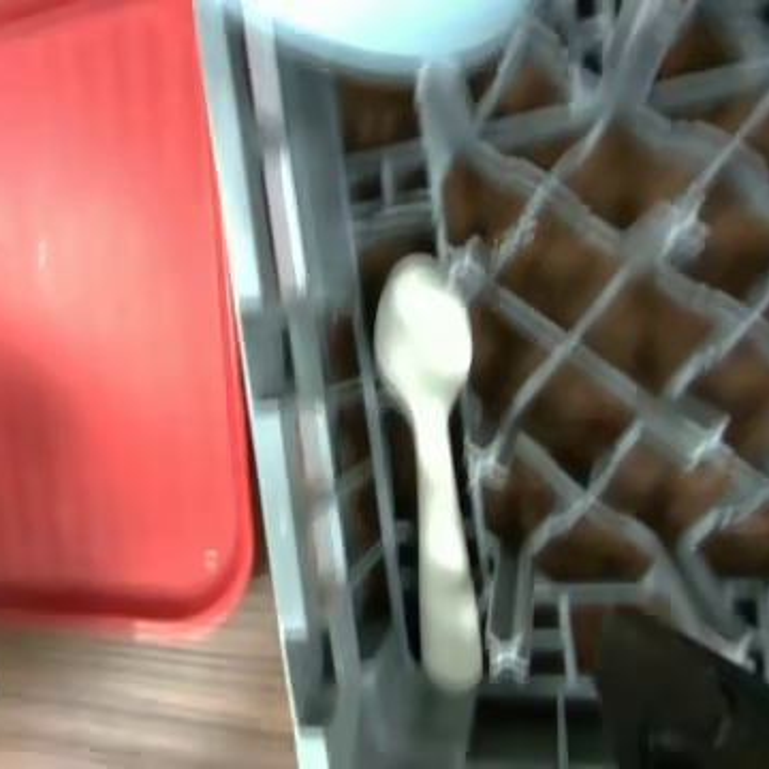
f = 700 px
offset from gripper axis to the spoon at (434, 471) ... right by 5.2 cm, then down by 6.2 cm
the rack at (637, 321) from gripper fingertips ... 20.7 cm
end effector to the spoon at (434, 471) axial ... 14.4 cm
